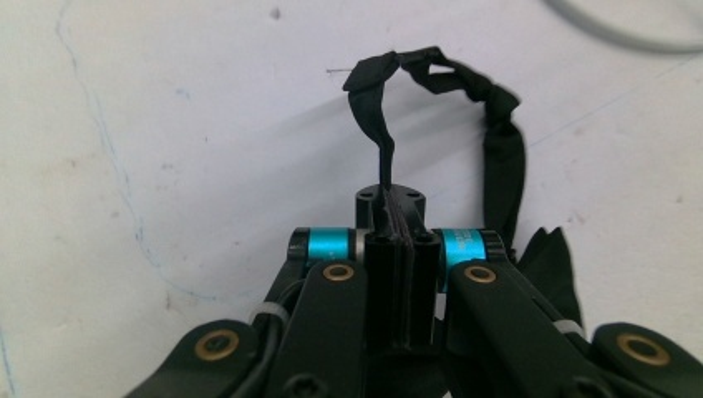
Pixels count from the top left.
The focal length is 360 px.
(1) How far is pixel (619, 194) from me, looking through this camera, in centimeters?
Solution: About 15.2 centimeters
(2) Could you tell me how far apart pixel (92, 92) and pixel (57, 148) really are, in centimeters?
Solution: About 2.9 centimeters
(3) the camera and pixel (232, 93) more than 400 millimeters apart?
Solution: No
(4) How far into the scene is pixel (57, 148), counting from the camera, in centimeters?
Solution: About 14.8 centimeters
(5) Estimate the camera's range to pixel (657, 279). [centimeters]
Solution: About 14.2 centimeters
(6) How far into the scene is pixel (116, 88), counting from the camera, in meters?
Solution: About 0.158 meters
